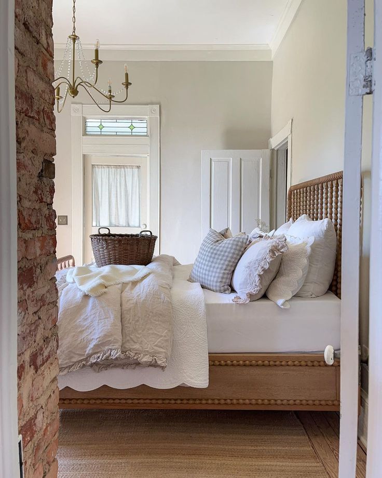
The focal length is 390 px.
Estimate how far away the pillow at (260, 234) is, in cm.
296.0
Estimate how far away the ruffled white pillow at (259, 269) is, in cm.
207.6
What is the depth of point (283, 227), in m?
2.959
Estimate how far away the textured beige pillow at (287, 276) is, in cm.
210.0
